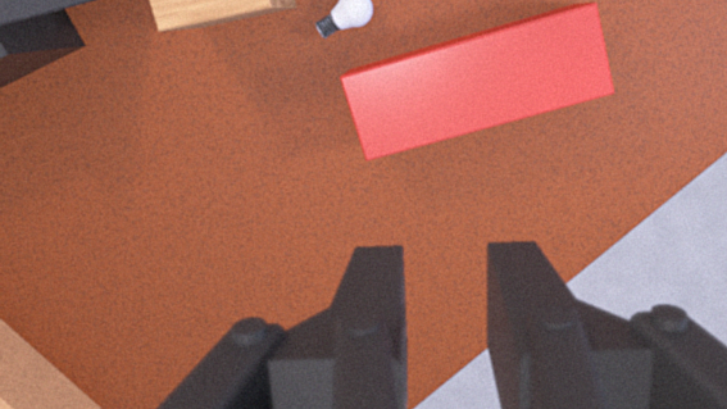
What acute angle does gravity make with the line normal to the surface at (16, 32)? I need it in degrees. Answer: About 90 degrees
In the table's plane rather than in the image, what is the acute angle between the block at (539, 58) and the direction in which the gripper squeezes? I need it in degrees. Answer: About 14 degrees
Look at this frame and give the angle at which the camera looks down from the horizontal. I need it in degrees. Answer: About 71 degrees
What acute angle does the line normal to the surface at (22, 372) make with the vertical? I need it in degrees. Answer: About 90 degrees
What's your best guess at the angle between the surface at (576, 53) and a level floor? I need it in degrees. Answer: About 0 degrees
